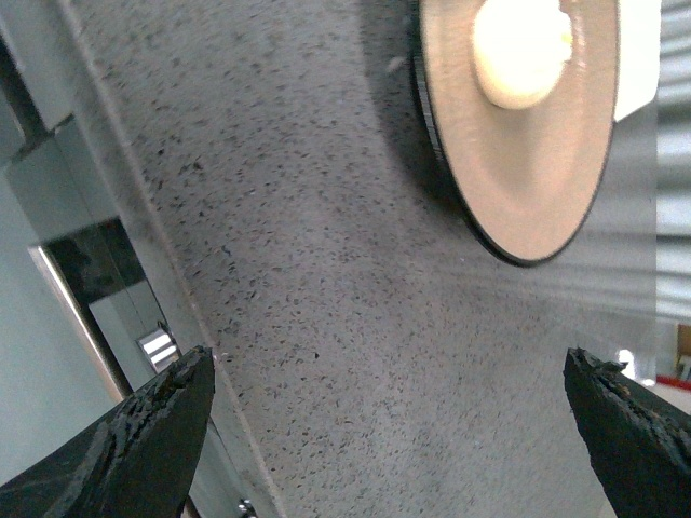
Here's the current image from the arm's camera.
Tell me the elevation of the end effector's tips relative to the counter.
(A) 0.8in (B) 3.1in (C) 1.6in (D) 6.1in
(B)
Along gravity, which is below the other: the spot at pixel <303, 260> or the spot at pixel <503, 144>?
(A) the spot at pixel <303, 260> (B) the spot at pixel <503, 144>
(A)
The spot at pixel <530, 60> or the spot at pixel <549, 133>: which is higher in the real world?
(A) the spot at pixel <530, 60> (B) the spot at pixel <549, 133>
(A)
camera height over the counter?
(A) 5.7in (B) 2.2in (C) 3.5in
(A)
